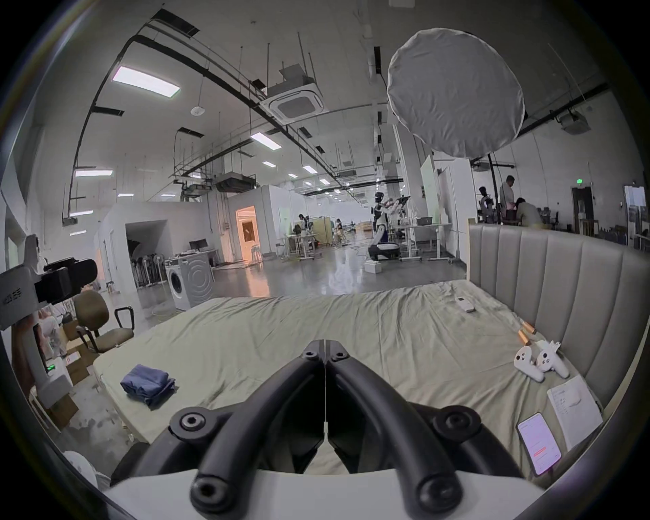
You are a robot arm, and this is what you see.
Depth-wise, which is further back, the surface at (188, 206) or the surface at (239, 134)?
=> The farther one is the surface at (188, 206).
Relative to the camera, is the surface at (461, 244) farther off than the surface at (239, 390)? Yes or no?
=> yes
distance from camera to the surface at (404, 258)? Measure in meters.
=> About 3.81 m.
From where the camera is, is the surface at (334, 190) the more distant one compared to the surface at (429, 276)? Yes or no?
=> yes
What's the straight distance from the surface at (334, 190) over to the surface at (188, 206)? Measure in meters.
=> It comes to 6.06 m.
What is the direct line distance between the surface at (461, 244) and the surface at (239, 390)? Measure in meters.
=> That's roughly 3.53 m.
